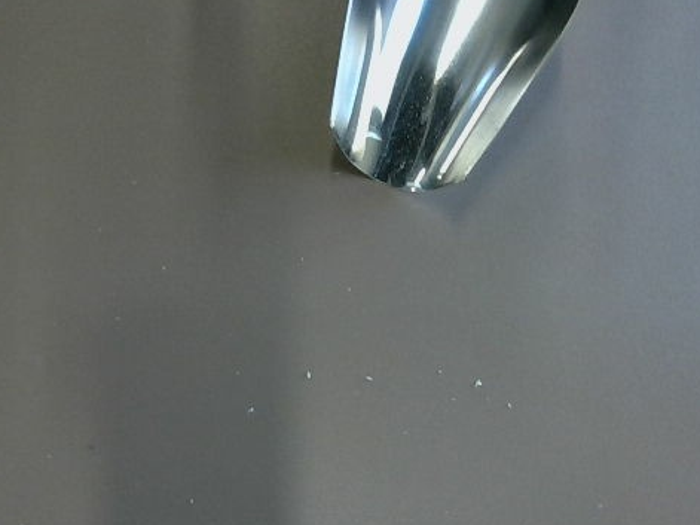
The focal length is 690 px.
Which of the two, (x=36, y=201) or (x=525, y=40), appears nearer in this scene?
(x=525, y=40)

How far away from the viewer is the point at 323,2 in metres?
0.33

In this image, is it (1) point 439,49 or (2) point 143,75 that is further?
(2) point 143,75

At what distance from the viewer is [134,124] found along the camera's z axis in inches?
13.02

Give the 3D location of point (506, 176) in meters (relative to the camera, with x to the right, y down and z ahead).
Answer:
(0.075, -0.041, 0.329)

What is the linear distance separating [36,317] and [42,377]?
1.13 inches

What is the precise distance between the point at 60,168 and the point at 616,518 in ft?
1.03

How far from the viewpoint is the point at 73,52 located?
331 millimetres

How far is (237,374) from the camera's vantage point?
12.98 inches

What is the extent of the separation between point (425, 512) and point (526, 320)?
0.10 m

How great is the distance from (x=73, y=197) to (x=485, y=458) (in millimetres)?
234

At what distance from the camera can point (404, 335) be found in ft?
1.08

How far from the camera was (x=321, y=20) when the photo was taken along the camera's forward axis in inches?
13.02

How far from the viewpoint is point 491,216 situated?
0.33 meters

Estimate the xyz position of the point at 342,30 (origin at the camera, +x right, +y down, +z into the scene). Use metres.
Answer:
(-0.004, -0.113, 0.331)

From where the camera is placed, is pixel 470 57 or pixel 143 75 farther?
pixel 143 75

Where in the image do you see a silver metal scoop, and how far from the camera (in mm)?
(457, 31), 308 mm

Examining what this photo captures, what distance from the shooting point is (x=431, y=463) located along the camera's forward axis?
12.94 inches
